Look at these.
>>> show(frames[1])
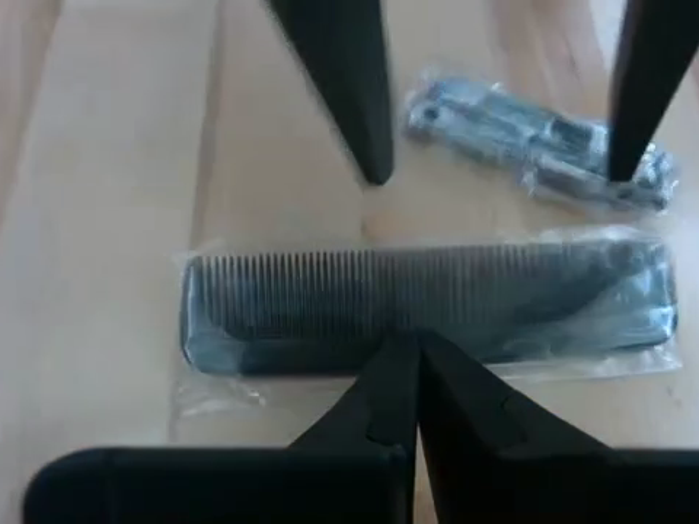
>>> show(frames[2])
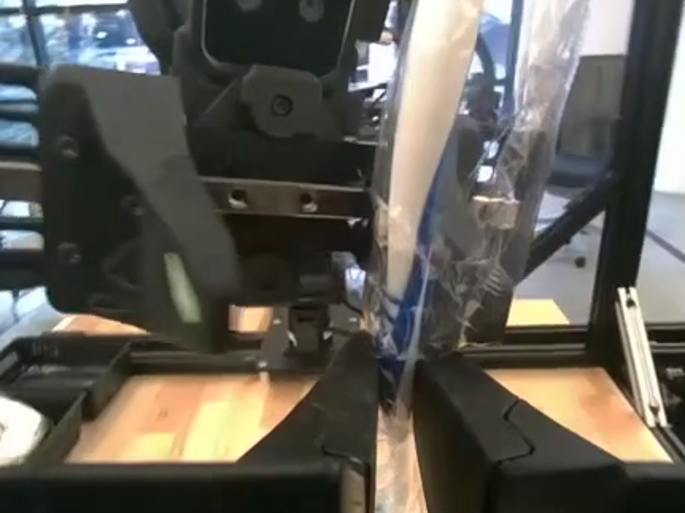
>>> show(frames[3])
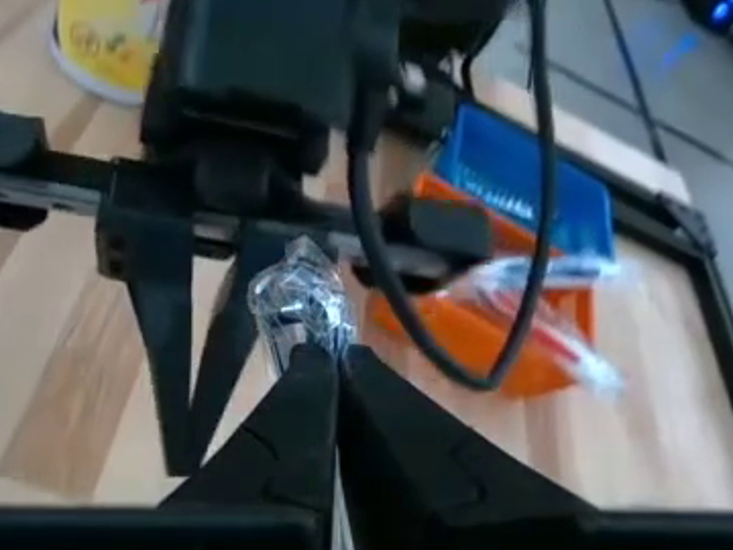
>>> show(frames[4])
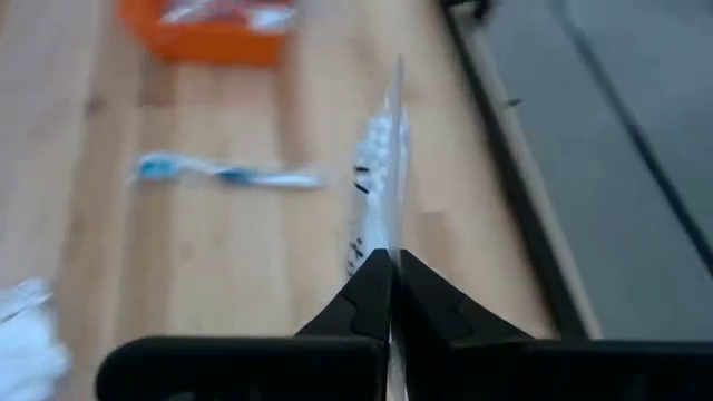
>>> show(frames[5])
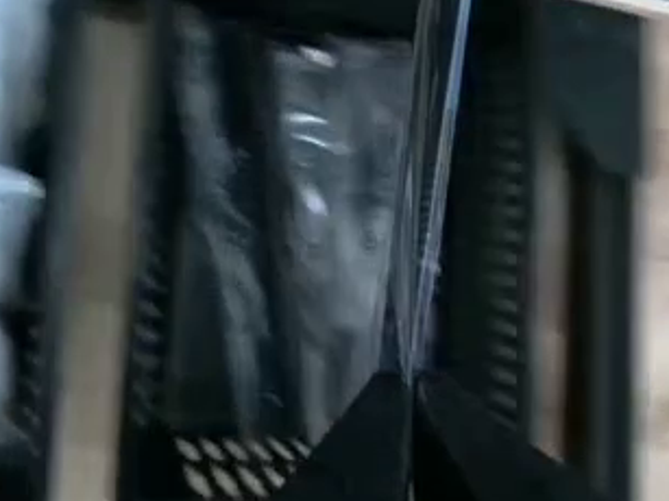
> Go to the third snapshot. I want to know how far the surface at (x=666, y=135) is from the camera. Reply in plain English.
The distance from the camera to the surface at (x=666, y=135) comes out to 3187 mm.
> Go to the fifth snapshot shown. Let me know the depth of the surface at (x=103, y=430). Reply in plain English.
From the lens, the surface at (x=103, y=430) is about 211 mm away.
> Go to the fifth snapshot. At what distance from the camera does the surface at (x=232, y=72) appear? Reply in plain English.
Relative to the camera, the surface at (x=232, y=72) sits at a depth of 222 mm.
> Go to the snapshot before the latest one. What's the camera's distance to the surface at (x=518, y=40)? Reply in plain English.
In camera coordinates, the surface at (x=518, y=40) has a depth of 1907 mm.
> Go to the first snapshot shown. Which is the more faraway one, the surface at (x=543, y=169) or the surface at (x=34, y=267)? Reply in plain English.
Between the surface at (x=543, y=169) and the surface at (x=34, y=267), the one lying at greater depth is the surface at (x=543, y=169).
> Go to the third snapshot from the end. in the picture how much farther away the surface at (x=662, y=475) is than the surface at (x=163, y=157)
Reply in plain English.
The range offset of the surface at (x=662, y=475) beyond the surface at (x=163, y=157) is 329 mm.
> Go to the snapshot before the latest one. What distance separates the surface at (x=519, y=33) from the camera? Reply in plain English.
From the look of it, the surface at (x=519, y=33) is 1934 mm from the camera.
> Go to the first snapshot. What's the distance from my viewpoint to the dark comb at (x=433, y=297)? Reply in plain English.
From the lens, the dark comb at (x=433, y=297) is about 119 mm away.
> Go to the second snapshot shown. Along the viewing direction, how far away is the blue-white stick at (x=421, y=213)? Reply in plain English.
The distance from the camera to the blue-white stick at (x=421, y=213) is 92 mm.
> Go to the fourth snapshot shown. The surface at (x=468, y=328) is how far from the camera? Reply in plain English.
Seen from the camera, the surface at (x=468, y=328) lies at a depth of 61 mm.
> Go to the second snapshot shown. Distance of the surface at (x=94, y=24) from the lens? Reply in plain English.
Relative to the camera, the surface at (x=94, y=24) sits at a depth of 4322 mm.
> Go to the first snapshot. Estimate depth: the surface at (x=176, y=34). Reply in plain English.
The range from the camera to the surface at (x=176, y=34) is 143 mm.
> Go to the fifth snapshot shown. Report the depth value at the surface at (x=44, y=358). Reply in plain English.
The distance from the camera to the surface at (x=44, y=358) comes out to 177 mm.
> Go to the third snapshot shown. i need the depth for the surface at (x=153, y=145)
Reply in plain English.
Along the camera's viewing axis, the surface at (x=153, y=145) is 189 mm out.
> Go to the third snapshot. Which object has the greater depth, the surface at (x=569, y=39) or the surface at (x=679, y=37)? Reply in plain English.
Between the surface at (x=569, y=39) and the surface at (x=679, y=37), the greater distance from the camera belongs to the surface at (x=679, y=37).
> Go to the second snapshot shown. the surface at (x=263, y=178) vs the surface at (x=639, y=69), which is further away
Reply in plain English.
Of the surface at (x=263, y=178) and the surface at (x=639, y=69), the one sitting further away is the surface at (x=639, y=69).
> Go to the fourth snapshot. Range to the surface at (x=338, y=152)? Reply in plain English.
The distance between the lens and the surface at (x=338, y=152) is 368 mm.
